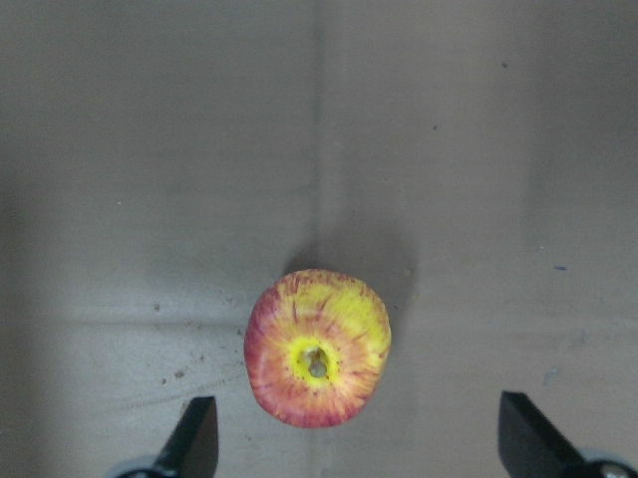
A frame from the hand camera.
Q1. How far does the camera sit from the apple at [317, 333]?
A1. Roughly 0.191 meters.

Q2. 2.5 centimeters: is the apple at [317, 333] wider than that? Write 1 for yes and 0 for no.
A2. 1

